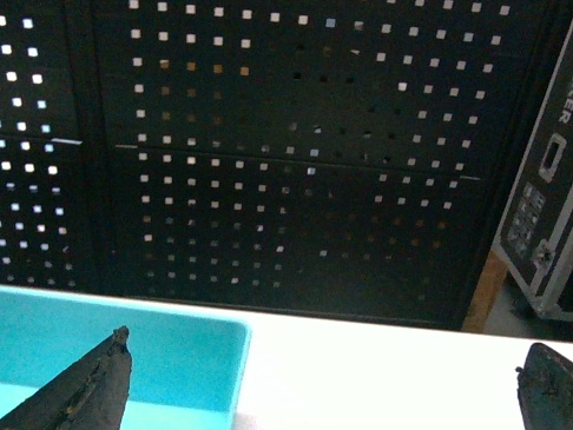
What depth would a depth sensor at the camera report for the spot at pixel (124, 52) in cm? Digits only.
65.6
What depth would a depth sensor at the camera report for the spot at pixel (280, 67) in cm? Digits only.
66.1
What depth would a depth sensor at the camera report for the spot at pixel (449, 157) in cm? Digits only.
72.3
